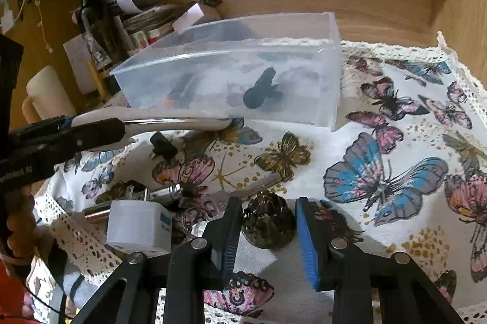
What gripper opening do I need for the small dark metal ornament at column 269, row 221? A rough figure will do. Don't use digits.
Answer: three centimetres
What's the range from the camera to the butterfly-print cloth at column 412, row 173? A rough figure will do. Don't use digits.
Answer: twelve centimetres
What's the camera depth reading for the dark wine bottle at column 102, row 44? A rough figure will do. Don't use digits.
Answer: twenty-six centimetres
